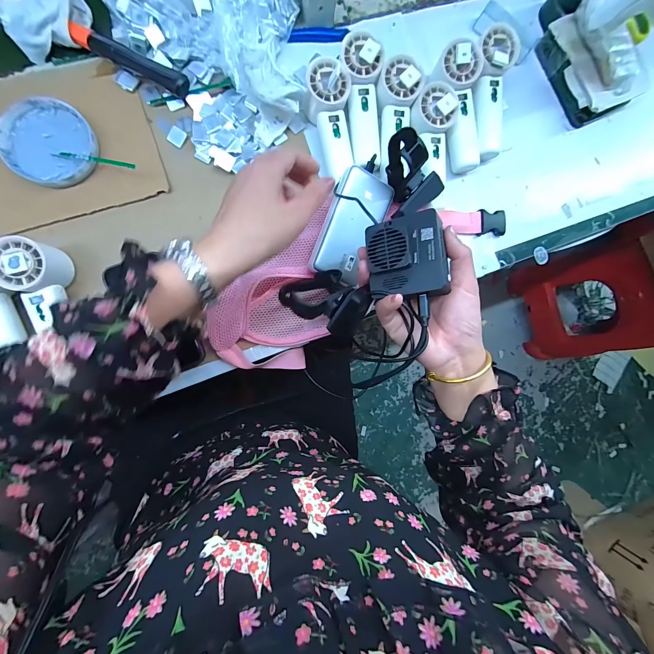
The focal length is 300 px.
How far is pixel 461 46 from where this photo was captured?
38.6 cm

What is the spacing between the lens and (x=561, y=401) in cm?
126.0

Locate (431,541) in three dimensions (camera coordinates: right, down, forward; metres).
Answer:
(0.076, 0.158, 0.218)

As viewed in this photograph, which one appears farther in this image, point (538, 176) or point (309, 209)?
point (538, 176)

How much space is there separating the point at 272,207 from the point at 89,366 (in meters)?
0.169

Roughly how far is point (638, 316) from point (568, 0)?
846 mm

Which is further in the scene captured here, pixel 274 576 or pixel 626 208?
pixel 626 208

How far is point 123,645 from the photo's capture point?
14.7 cm

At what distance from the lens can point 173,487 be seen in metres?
0.352

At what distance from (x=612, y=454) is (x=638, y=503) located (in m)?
0.205

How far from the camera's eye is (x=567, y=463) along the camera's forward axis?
1232mm

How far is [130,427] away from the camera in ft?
1.275

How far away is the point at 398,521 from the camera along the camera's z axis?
22.3 centimetres

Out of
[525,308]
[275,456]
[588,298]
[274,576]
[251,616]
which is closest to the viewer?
[251,616]

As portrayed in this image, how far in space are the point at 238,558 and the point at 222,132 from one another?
0.450 meters

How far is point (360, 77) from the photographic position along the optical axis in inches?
15.13

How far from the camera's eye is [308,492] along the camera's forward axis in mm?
237

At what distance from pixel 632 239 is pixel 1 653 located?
50.94 inches

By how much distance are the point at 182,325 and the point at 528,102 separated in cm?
60.6

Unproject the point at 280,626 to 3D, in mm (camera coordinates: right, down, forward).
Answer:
(-23, 151, 149)

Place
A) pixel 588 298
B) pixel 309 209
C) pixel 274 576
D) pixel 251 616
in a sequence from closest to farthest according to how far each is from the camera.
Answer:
1. pixel 251 616
2. pixel 274 576
3. pixel 309 209
4. pixel 588 298

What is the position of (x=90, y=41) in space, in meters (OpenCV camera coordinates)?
(-0.296, -0.358, 0.372)

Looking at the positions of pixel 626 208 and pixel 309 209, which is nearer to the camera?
pixel 309 209
